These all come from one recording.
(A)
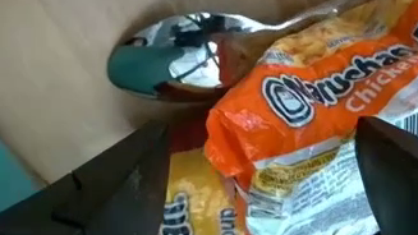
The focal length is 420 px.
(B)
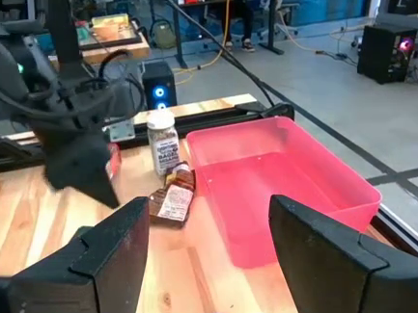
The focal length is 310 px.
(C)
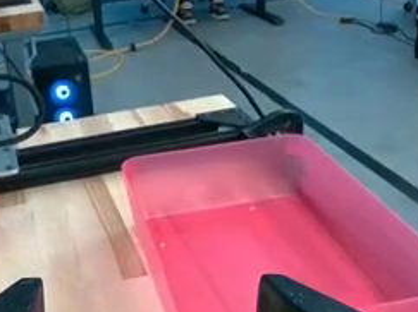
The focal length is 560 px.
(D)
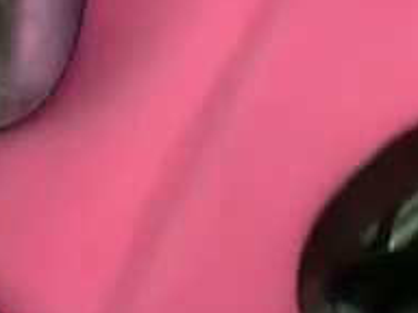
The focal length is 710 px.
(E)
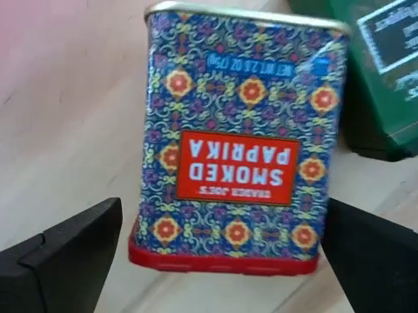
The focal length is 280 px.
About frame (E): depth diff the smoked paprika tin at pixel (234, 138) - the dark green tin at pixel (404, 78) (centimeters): -2
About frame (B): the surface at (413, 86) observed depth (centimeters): 295
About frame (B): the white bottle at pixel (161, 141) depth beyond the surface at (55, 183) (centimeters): 24
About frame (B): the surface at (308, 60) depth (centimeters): 383
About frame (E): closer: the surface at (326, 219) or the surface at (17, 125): surface at (326, 219)
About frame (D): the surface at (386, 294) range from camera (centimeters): 12
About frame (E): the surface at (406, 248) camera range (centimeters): 7
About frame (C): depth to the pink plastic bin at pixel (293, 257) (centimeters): 54
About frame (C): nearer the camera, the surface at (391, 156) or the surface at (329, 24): surface at (391, 156)
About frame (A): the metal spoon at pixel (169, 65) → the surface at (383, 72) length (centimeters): 8
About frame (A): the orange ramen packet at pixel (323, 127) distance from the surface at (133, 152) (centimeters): 6
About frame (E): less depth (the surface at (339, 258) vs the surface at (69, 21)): surface at (339, 258)
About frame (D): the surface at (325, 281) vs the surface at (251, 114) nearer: surface at (325, 281)
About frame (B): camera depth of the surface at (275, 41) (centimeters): 460
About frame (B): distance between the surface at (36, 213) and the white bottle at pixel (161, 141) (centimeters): 24
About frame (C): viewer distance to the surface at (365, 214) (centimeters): 52
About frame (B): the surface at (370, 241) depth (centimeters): 8
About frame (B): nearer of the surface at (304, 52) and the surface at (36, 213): surface at (36, 213)
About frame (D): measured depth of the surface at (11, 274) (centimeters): 15
